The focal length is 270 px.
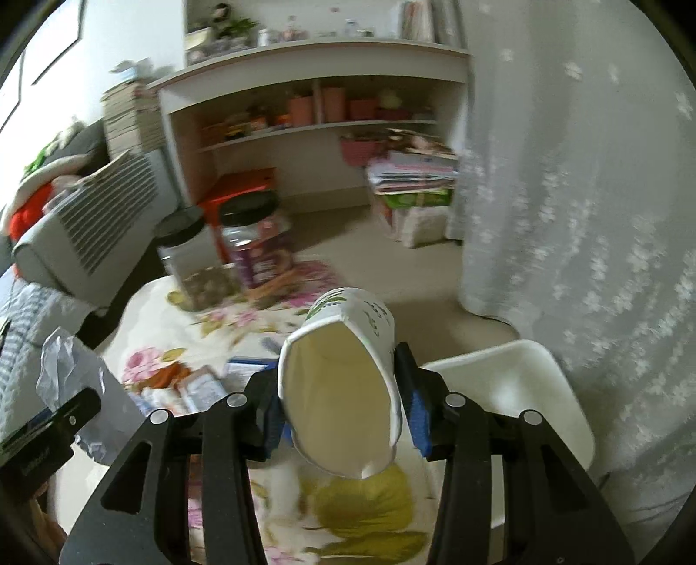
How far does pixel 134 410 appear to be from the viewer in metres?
0.25

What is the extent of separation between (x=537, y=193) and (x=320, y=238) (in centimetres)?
84.3

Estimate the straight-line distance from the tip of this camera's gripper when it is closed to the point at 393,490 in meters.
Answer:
0.19

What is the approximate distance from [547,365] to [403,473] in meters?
0.26

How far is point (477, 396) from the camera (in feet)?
1.29

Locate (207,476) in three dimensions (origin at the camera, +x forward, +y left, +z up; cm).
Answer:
(4.4, 3.3, -4.5)

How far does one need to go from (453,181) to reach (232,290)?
794mm

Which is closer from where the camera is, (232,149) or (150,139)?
(150,139)

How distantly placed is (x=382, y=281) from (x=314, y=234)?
1.386ft

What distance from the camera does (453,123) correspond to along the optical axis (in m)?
0.80

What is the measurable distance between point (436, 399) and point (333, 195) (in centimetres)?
127.5

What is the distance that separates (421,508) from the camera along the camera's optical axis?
188 millimetres

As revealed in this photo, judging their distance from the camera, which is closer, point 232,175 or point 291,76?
point 291,76

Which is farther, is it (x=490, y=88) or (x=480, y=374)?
(x=490, y=88)

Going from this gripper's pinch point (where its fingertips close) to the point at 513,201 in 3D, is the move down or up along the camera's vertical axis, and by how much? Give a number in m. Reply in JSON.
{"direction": "up", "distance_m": 0.203}

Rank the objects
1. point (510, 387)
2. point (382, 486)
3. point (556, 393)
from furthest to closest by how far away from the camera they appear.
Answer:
point (510, 387) > point (556, 393) > point (382, 486)

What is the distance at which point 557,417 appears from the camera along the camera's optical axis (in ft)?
0.84

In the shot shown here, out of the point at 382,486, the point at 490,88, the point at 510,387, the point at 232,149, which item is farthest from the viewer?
the point at 232,149

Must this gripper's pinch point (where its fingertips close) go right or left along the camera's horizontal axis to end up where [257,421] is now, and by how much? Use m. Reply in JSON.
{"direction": "left", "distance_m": 0.029}

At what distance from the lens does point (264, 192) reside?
38.0 centimetres

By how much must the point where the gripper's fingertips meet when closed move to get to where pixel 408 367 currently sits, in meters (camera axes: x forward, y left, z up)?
(-0.033, -0.022, 0.005)

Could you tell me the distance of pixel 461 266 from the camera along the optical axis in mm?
872

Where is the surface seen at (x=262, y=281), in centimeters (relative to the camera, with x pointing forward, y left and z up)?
(39.5, 12.9, 0.4)

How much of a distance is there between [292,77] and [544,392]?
0.91 meters

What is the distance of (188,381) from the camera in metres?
0.26

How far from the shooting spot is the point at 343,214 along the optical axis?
124.3cm

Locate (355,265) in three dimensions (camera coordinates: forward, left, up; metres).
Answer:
(0.942, -0.026, 0.065)
